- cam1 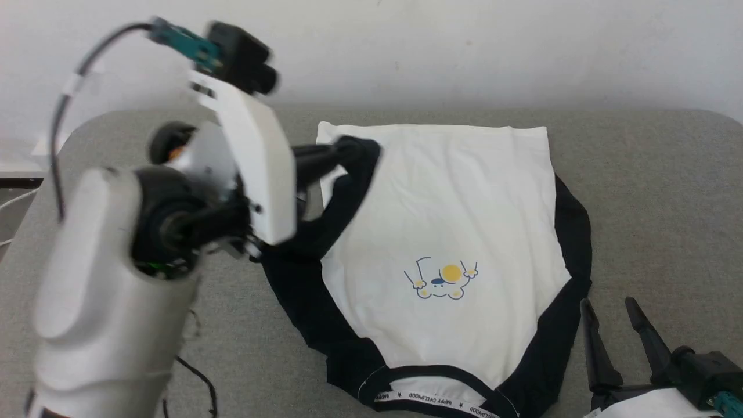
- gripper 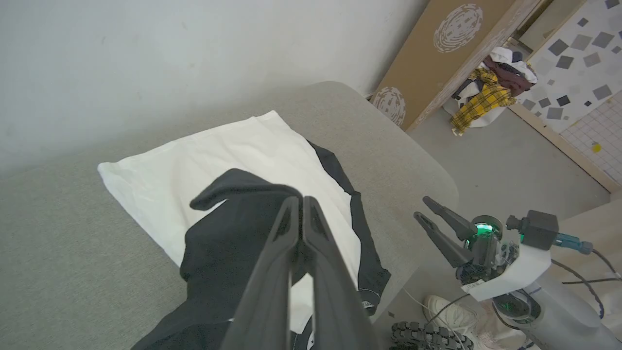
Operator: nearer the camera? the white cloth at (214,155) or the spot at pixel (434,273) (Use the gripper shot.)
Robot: white cloth at (214,155)
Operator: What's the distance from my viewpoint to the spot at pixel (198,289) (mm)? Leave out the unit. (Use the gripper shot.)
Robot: 298
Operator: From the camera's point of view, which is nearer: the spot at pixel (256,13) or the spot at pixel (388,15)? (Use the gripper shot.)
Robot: spot at pixel (256,13)
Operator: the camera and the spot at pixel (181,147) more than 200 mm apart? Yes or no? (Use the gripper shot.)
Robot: yes
